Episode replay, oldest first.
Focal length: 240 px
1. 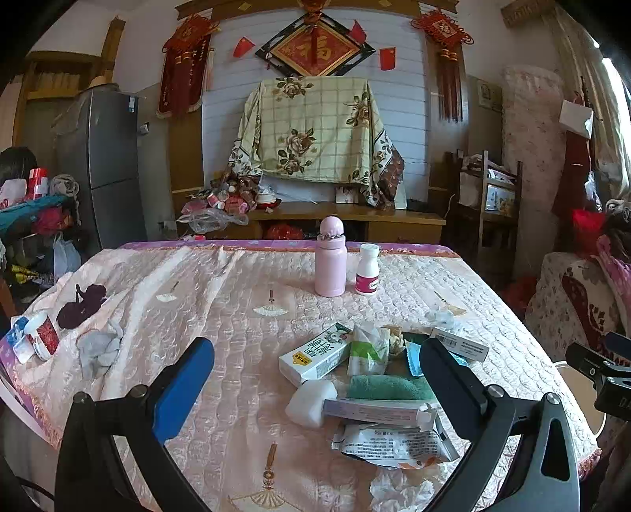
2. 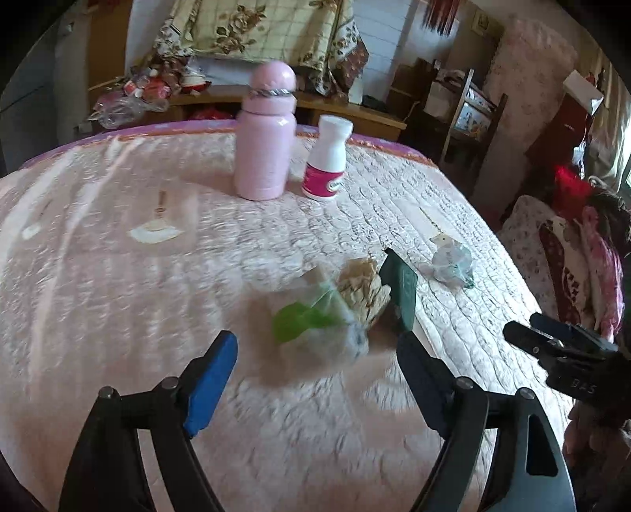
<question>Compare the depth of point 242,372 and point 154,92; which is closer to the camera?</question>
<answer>Point 242,372</answer>
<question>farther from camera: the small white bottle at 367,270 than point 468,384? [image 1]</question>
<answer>Yes</answer>
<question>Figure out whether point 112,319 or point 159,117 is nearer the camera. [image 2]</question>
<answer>Point 112,319</answer>
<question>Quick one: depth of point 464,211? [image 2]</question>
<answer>415 millimetres</answer>
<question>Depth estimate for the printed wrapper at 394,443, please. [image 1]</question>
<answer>189 millimetres</answer>
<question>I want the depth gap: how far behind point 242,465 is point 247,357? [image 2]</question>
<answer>51 millimetres</answer>
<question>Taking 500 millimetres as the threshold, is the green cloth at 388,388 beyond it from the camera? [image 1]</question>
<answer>No</answer>
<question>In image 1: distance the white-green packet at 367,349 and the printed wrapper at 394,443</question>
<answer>146 millimetres</answer>
